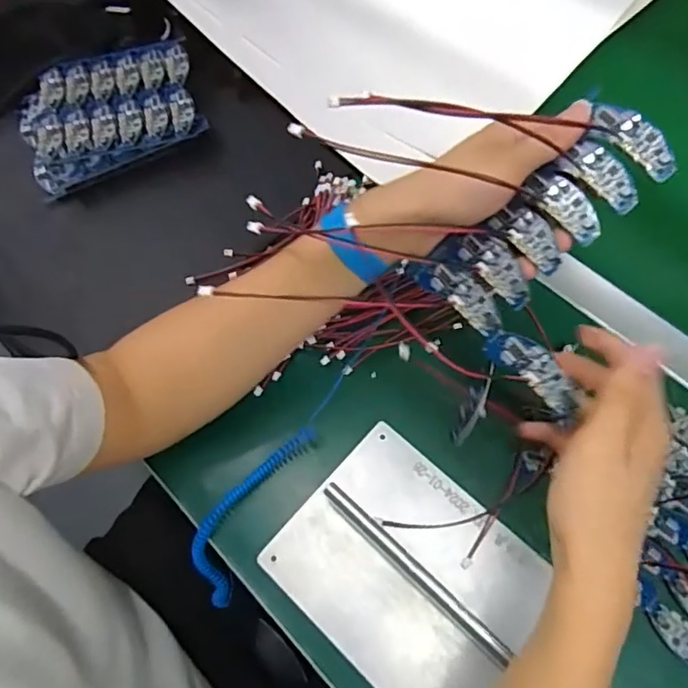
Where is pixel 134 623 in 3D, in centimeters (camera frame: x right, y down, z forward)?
(-15.2, 20.2, 42.2)

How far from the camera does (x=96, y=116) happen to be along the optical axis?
579 millimetres

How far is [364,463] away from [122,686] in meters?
0.21

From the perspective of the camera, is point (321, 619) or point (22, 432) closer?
point (22, 432)

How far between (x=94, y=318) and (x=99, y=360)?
0.17 metres

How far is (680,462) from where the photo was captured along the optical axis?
17.08 inches

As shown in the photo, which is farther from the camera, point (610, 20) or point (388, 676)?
point (610, 20)

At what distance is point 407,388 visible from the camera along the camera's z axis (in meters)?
0.48

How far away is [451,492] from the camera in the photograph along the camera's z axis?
17.11 inches

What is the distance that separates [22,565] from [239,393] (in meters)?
0.17

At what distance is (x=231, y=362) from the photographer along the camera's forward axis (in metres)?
0.42

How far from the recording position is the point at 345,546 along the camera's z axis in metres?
0.42

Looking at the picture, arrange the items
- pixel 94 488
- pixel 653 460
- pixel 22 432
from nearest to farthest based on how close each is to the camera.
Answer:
1. pixel 653 460
2. pixel 22 432
3. pixel 94 488

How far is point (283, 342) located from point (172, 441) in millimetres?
119

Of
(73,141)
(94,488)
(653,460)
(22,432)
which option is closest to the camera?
(653,460)

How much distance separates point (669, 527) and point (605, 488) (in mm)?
176

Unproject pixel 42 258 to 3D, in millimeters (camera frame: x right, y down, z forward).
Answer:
(-304, -86, 575)

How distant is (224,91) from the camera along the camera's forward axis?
605 mm

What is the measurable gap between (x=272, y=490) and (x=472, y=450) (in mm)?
162

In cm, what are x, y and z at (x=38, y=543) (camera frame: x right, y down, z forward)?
(-18.0, 11.7, 34.1)

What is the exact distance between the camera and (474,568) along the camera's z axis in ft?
1.35

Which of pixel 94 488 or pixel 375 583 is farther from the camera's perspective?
pixel 94 488

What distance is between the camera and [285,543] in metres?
0.43
